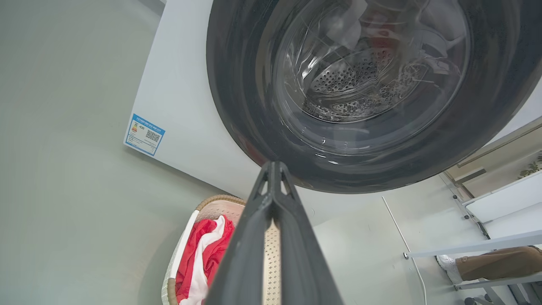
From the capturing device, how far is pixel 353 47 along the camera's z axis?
327 millimetres

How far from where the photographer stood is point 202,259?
1.320ft

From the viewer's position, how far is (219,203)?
0.44 meters

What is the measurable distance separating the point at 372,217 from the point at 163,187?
3.651 feet

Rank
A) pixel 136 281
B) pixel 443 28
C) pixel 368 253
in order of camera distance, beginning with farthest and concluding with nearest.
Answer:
pixel 368 253, pixel 136 281, pixel 443 28

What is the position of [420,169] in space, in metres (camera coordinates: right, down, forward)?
(0.297, 0.015, 0.406)

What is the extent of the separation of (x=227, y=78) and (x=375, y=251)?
108.6cm

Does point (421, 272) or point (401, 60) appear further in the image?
point (421, 272)

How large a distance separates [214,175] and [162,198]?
13.8cm

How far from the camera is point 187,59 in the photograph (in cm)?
32.9

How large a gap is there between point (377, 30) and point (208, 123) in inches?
12.85

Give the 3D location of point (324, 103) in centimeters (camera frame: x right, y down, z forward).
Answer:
(10.2, -11.3, 39.6)

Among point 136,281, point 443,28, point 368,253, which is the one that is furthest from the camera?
point 368,253

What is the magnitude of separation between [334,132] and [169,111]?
1.100 feet

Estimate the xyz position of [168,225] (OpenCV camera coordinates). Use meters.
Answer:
(-0.244, 0.150, 0.482)

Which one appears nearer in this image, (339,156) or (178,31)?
(178,31)

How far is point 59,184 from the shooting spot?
389mm

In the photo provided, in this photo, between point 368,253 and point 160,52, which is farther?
point 368,253

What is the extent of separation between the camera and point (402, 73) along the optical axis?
1.119ft

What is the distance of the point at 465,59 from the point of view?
0.27 meters

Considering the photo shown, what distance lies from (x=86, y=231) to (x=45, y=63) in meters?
0.46

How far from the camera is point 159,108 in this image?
0.41 metres

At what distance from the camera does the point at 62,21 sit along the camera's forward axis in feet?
1.91
